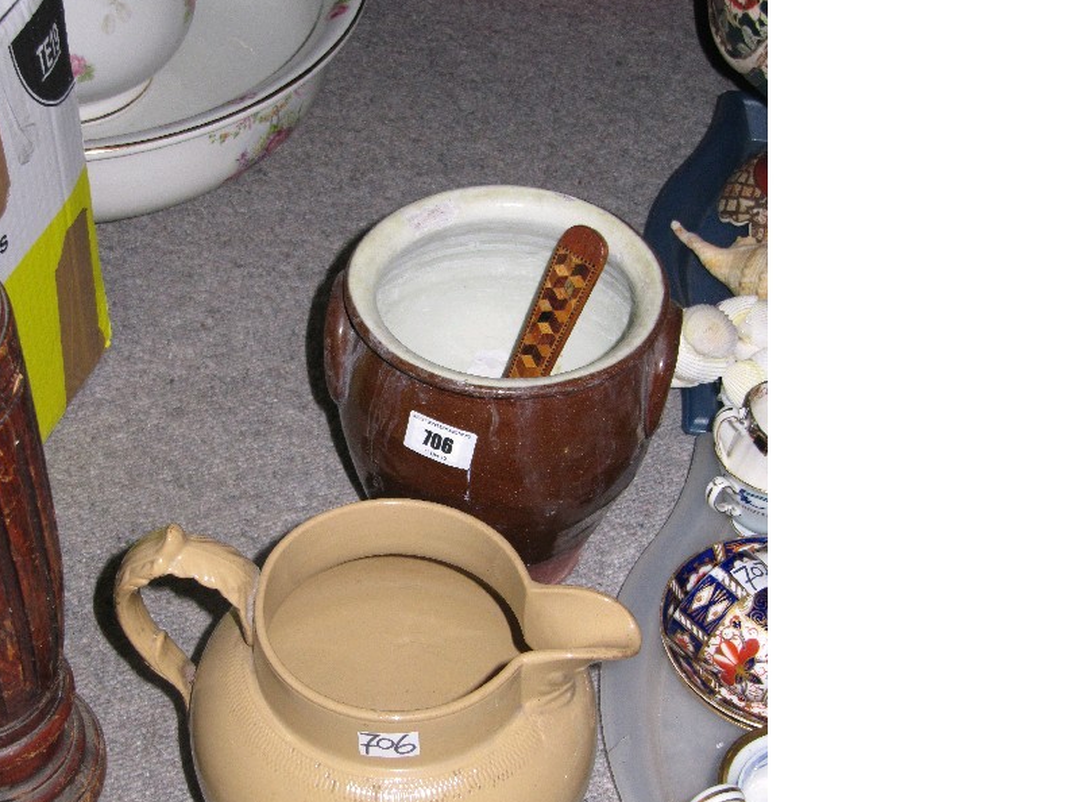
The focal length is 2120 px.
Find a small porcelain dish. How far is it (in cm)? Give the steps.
Pixel: (722, 628)
Edge pixels: (717, 544), (730, 720)
Span in the image = sqrt((730 - 717)^2 + (720 - 544)^2) = 176 px
Real span: about 10.1 cm
Distance from the camera = focal length * real span / span in the image = 2120 * 10.1 / 176 = 121.7 cm
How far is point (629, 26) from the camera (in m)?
1.738
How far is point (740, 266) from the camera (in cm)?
142.4
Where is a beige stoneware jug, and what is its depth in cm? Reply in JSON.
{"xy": [385, 706], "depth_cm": 110.3}
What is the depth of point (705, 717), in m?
1.245
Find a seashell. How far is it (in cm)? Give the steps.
Pixel: (730, 261)
Edge pixels: (672, 228), (767, 282)
Span in the image = sqrt((767 - 672)^2 + (282 - 228)^2) = 109 px
Real span: about 7.3 cm
Distance from the camera = focal length * real span / span in the image = 2120 * 7.3 / 109 = 142.0 cm
